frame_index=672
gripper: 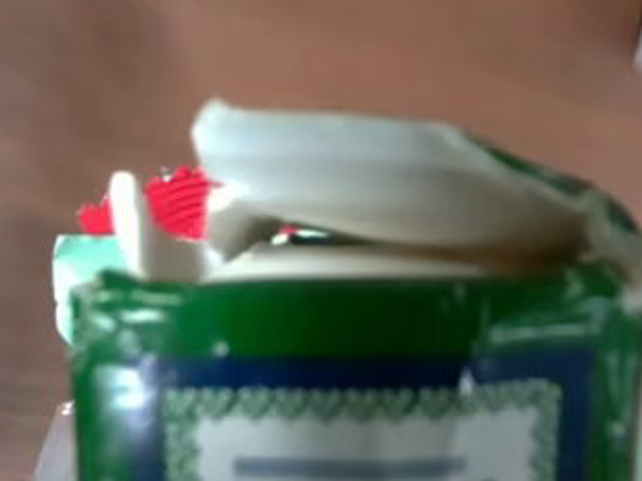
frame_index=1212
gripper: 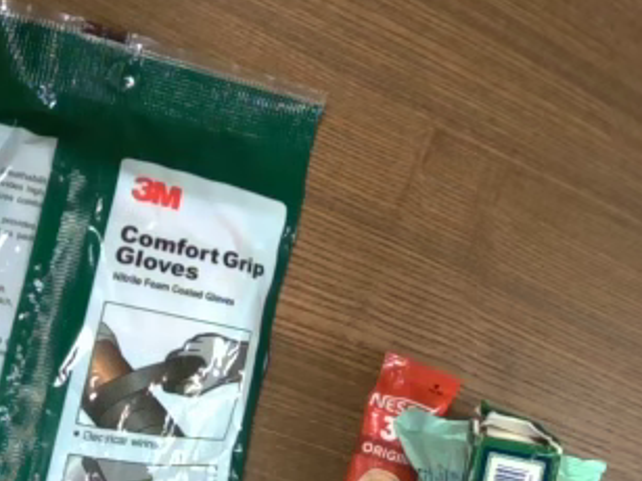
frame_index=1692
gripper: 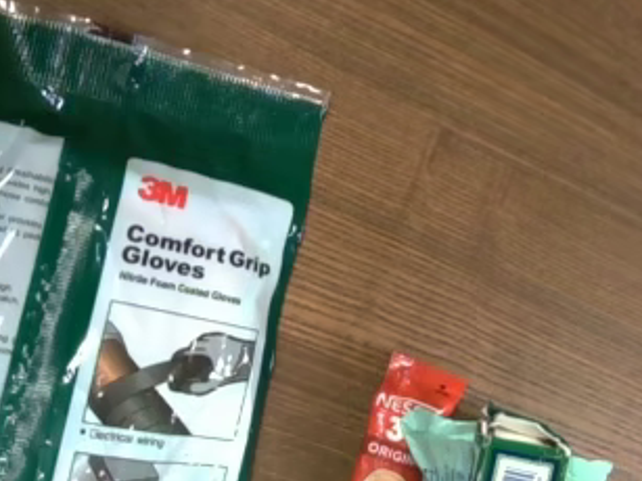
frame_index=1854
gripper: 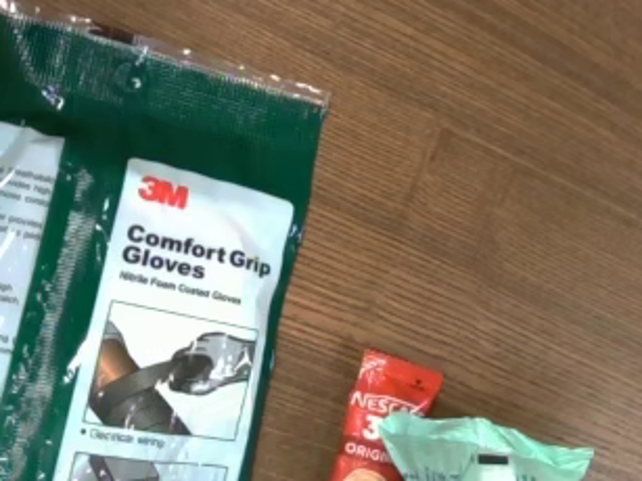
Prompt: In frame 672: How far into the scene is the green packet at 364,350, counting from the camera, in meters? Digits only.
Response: 0.053

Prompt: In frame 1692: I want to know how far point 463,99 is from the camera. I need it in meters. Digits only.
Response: 0.278

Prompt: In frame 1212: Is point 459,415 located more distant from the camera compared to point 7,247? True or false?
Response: True

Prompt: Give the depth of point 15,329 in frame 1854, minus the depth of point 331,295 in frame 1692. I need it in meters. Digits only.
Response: -0.047

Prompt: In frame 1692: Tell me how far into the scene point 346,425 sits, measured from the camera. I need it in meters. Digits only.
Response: 0.253

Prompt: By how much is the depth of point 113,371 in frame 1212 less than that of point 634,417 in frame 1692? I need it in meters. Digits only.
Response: 0.077

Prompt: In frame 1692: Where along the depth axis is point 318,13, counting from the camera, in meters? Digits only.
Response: 0.262

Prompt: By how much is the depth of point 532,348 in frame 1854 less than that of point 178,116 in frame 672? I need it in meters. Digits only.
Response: 0.081

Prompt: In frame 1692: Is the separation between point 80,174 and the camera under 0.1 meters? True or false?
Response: False

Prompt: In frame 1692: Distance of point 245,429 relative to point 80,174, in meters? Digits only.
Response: 0.100

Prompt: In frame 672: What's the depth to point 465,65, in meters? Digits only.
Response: 0.400

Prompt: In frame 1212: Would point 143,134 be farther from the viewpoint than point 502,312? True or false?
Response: False

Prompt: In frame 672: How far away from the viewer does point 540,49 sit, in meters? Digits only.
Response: 0.412

